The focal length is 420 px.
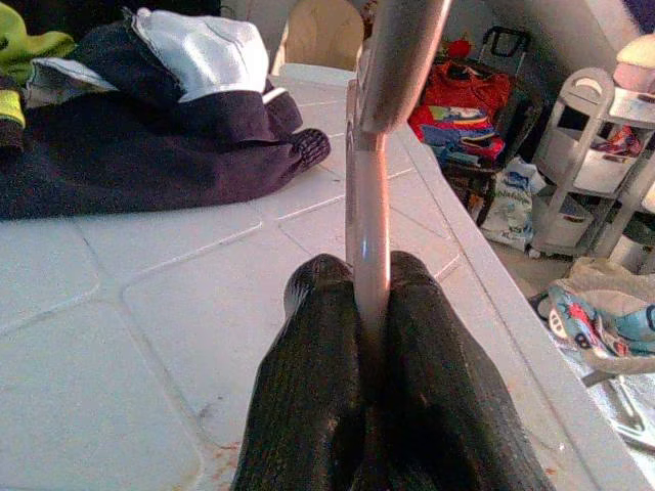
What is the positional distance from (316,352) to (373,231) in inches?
1.04

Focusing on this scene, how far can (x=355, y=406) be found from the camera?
57 mm

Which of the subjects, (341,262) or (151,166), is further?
(151,166)

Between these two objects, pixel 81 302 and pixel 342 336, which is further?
pixel 81 302

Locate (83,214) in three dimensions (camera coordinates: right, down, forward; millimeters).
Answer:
(-138, -14, 233)

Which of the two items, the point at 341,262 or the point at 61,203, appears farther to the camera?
the point at 61,203

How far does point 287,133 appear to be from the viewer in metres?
0.351

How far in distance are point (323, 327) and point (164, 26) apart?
0.296 meters

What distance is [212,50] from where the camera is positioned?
290mm

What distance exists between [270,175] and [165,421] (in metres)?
0.210

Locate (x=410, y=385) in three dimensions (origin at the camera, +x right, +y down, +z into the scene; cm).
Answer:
(1.2, 2.2, 6.1)

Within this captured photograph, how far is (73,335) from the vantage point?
165 millimetres

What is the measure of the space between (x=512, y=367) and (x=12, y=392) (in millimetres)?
199

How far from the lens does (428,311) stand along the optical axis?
0.068 metres

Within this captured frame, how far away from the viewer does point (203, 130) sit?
291 millimetres

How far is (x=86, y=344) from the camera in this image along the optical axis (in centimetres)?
16.2

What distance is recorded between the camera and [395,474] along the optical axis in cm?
6.8

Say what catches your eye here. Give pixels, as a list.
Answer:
- hanger (368, 219)
